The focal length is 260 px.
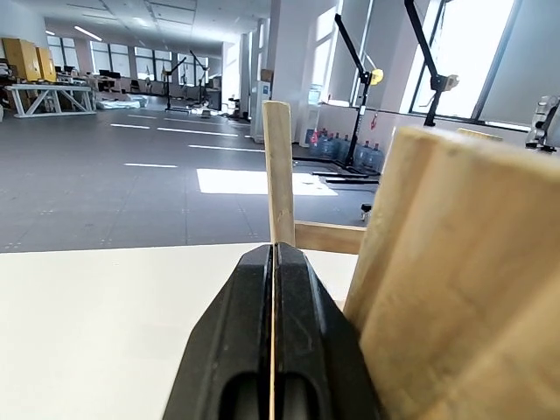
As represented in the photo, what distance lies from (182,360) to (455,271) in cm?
5.9

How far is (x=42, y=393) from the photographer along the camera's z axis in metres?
0.215

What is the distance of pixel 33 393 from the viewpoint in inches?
8.44

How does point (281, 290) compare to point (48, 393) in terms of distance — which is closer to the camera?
point (281, 290)

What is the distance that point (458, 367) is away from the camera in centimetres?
5.7

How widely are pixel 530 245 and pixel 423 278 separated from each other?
23mm

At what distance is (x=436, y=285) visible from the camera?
59mm

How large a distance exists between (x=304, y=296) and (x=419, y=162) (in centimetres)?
4.1

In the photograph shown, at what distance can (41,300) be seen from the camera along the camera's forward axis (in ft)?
0.988

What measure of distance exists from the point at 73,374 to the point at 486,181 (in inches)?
12.52

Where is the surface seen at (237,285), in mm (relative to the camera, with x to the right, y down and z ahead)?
(-11, 15, 69)

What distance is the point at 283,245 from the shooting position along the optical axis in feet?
0.292

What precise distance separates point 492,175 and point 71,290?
15.97 inches

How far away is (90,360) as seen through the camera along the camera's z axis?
0.247 m

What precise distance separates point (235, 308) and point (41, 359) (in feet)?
0.955

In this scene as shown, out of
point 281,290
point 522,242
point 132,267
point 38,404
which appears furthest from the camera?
point 132,267

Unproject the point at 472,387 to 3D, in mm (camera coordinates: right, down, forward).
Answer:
(39, 32, 54)

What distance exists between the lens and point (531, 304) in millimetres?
43

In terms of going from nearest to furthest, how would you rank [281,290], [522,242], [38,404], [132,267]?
1. [522,242]
2. [281,290]
3. [38,404]
4. [132,267]

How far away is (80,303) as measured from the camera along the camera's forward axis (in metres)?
0.305

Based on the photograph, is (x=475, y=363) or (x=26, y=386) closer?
(x=475, y=363)

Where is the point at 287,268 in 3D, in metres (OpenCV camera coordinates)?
(0.002, 0.011, 0.074)

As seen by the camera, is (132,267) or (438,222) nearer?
(438,222)
